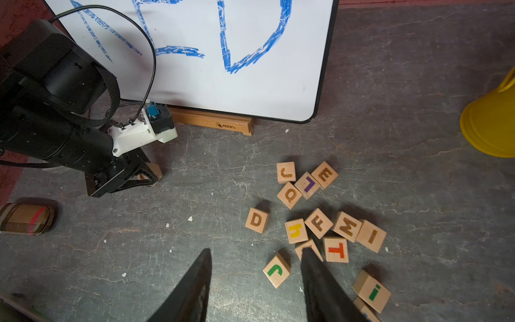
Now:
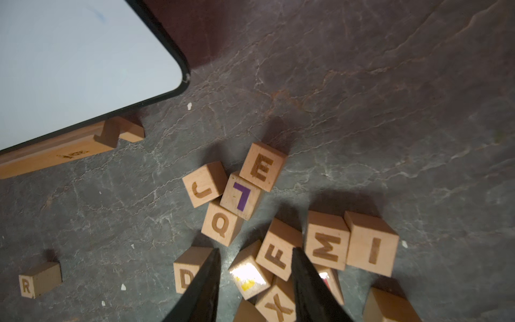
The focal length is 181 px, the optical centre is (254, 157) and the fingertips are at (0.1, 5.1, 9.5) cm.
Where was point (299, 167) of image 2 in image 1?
[339, 186]
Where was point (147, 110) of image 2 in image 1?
[260, 122]
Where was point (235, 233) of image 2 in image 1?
[296, 204]
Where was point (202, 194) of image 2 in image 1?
[286, 176]
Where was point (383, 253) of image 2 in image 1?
[376, 239]
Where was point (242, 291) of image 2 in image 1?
[290, 237]
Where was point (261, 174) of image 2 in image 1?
[324, 178]
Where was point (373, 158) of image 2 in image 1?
[380, 196]
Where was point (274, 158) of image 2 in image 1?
[333, 173]
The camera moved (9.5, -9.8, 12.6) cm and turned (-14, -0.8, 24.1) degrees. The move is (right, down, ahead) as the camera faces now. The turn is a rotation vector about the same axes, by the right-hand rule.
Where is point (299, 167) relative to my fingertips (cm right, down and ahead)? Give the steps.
Same point in image 1: (339, 186)
Lens distortion: small
With the camera's turn undone = (339, 186) rotated by (14, 0.8, -24.1) degrees = (339, 104)
Disparity in y = 104 - 167 = -63 px
Pixels from centre = 104 - 157 = -53 px
Depth = (focal length * move down - pixels from centre * move ahead) / disparity = (181 * (-9.8) - (-53) * 12.6) / (-63) = (-1773.8 - (-667.8)) / (-63) = -1106 / (-63) = 17.6 cm
Right of the camera = (x - centre x) * depth / focal length = (299 - 254) * 17.6 / 181 = 4.4 cm
Down from the camera = (y - centre y) * depth / focal length = (167 - 157) * 17.6 / 181 = 1.0 cm
Offset = (right, down, depth) - fingertips = (4.4, 1.0, 17.6) - (0.1, 5.1, 9.5) = (4.3, -4.1, 8.1) cm
Between the fingers? no
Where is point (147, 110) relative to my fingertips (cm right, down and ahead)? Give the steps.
Same point in image 1: (260, 122)
Lens distortion: small
With the camera's turn undone = (260, 122) rotated by (14, 0.8, -24.1) degrees = (237, 74)
Disparity in x = 237 - 147 = 90 px
Pixels from centre = 237 - 254 = -17 px
Depth = (focal length * move right - pixels from centre * move ahead) / disparity = (181 * 9.5 - (-17) * 12.6) / 90 = (1719.5 - (-214.2)) / 90 = 1933.7 / 90 = 21.5 cm
Right of the camera ~ -12.7 cm
Down from the camera ~ -5.1 cm
Offset = (right, down, depth) - fingertips = (-12.7, -5.1, 21.5) - (0.1, 5.1, 9.5) = (-12.8, -10.2, 12.0) cm
Between the fingers? no
